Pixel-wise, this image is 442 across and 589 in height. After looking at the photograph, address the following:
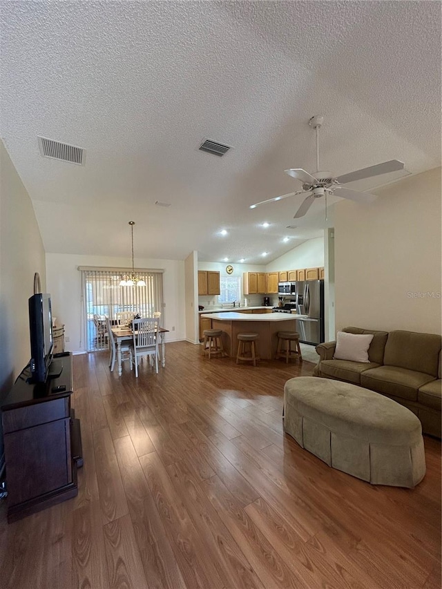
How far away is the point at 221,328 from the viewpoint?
5711 millimetres

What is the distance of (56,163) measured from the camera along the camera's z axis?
110 inches

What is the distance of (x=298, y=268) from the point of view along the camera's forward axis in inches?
305

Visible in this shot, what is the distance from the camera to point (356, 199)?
2539 millimetres

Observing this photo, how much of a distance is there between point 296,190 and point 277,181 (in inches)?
15.8

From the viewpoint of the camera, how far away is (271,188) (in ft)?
12.0

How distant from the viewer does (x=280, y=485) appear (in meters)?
1.77

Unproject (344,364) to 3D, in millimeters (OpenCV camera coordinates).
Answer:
(1668, 948, 3203)

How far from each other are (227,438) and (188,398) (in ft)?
3.56

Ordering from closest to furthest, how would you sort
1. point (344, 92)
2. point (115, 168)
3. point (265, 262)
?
point (344, 92) → point (115, 168) → point (265, 262)

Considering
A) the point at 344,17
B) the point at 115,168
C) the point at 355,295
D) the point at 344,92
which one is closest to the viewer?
the point at 344,17

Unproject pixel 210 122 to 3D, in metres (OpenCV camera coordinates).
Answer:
(-0.10, -1.65, 2.28)

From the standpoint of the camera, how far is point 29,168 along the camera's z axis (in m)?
2.86

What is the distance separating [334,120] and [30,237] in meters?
4.11

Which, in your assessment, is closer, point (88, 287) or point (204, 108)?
point (204, 108)

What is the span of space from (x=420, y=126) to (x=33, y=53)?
334 cm

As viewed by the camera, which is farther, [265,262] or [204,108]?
[265,262]

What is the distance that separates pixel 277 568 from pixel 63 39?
3.31 m

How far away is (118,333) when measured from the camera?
4.38 m

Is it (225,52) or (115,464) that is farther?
(115,464)

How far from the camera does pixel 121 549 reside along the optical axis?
135 cm

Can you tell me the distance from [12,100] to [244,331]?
4.61 metres

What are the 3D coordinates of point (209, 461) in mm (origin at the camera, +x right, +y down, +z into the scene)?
(-98, 1434, 2043)
